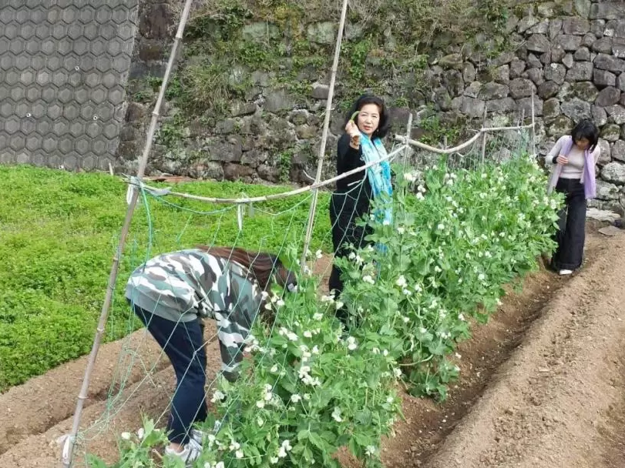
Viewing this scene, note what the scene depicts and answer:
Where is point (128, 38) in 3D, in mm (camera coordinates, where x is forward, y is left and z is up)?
(11457, 2596, 2765)

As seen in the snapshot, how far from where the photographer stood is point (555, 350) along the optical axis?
4.96 meters

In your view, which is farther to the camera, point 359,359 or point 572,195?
point 572,195

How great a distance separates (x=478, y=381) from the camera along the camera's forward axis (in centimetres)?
484

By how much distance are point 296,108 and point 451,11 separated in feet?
7.72

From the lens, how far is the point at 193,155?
11187 mm

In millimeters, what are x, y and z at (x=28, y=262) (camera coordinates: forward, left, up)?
(6424, 2240, -222)

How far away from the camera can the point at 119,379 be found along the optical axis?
4728 mm

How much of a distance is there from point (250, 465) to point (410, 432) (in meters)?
1.39

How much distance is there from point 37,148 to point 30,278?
6204 millimetres

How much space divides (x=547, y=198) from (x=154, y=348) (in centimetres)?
319

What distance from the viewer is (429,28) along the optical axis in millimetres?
10291

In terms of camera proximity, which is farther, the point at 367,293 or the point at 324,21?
the point at 324,21

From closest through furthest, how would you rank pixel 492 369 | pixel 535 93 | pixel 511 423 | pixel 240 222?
1. pixel 240 222
2. pixel 511 423
3. pixel 492 369
4. pixel 535 93

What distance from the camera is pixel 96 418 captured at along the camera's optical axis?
398 centimetres

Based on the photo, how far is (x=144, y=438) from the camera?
262 centimetres

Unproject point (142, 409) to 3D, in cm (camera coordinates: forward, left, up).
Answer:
(404, 85, -87)

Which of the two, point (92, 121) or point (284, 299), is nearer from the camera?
point (284, 299)

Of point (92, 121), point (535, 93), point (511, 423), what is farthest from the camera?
point (92, 121)

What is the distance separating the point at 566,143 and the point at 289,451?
468 cm

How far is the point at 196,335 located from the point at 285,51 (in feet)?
27.2

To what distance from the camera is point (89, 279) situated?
602cm

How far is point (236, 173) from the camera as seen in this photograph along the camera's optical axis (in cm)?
1107
